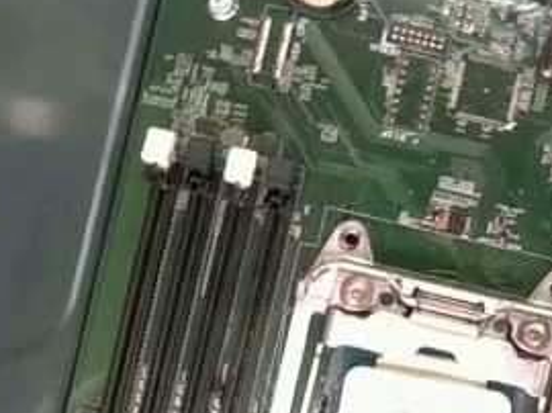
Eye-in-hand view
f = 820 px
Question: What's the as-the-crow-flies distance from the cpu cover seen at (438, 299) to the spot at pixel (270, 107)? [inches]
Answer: Roughly 2.6 inches in a straight line.

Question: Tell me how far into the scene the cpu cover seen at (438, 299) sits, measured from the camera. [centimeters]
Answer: It's roughly 20.3 centimeters from the lens.

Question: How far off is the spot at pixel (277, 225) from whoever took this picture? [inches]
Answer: The depth is 8.3 inches.

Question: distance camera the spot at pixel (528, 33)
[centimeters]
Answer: About 20.5 centimeters from the camera.

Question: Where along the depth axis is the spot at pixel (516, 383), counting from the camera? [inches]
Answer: It's about 7.8 inches away.

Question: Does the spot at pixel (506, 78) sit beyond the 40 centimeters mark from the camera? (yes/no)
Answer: no

